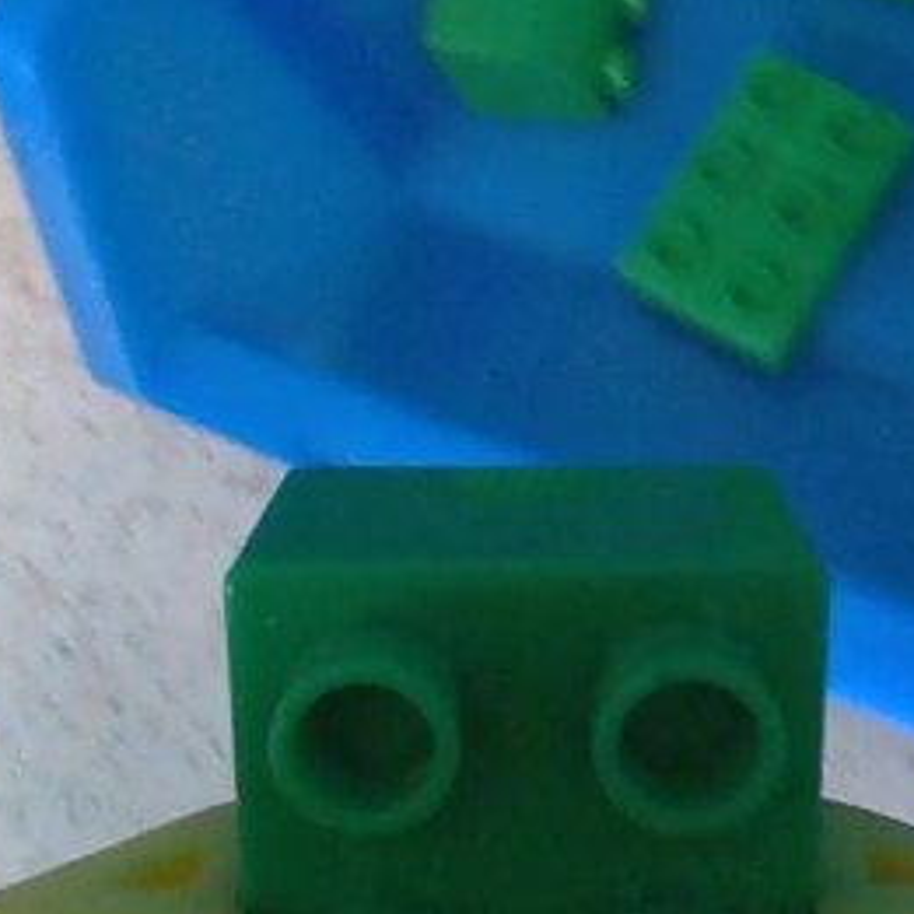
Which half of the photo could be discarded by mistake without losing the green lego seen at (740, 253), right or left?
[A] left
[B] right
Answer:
[A] left
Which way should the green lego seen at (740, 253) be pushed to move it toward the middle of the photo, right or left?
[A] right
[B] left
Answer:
[B] left
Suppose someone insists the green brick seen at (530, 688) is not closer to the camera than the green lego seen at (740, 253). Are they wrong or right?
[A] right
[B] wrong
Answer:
[B] wrong
